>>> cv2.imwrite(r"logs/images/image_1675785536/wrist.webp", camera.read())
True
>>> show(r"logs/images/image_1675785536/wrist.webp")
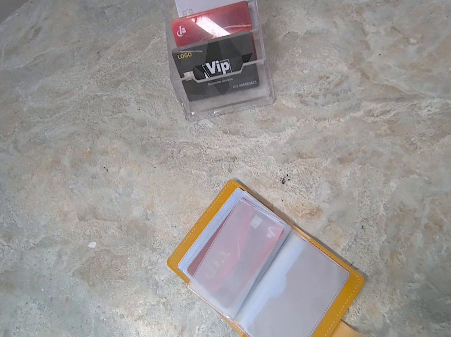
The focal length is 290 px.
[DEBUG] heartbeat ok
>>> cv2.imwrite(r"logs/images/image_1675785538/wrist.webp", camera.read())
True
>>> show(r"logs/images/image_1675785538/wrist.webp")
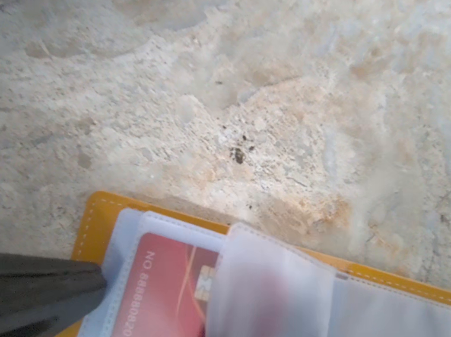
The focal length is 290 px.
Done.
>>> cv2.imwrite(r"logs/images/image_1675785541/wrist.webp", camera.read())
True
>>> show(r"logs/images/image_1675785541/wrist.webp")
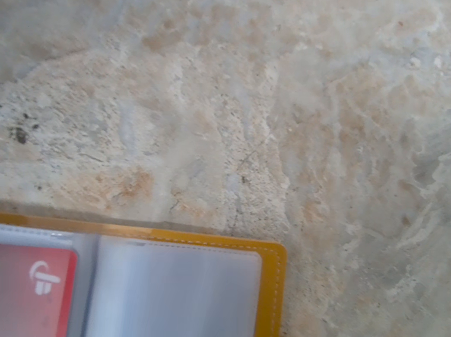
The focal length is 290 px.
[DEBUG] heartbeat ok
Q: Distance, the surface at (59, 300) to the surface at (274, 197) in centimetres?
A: 9.0
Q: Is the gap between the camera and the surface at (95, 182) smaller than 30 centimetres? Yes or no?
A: Yes
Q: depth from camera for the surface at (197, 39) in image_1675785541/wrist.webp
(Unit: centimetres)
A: 14.0
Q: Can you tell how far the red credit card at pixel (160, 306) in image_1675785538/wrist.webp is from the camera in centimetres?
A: 10.4
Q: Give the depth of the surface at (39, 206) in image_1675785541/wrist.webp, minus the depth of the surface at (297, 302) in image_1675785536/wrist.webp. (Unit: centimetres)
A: -12.2
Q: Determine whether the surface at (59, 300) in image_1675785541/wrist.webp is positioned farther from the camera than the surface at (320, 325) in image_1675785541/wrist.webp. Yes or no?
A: No
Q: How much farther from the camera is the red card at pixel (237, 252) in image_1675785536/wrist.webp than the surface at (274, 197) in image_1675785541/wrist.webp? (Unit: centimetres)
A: 13.6
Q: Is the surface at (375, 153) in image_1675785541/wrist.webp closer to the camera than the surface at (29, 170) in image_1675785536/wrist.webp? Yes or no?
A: Yes
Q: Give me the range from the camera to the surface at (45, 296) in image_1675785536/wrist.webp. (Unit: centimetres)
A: 32.4
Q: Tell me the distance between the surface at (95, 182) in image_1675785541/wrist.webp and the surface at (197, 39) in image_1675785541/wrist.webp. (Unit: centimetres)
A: 7.4
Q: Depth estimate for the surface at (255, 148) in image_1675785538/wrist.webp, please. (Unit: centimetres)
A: 11.9
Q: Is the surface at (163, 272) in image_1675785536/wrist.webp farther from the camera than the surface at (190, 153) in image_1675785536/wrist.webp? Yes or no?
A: No
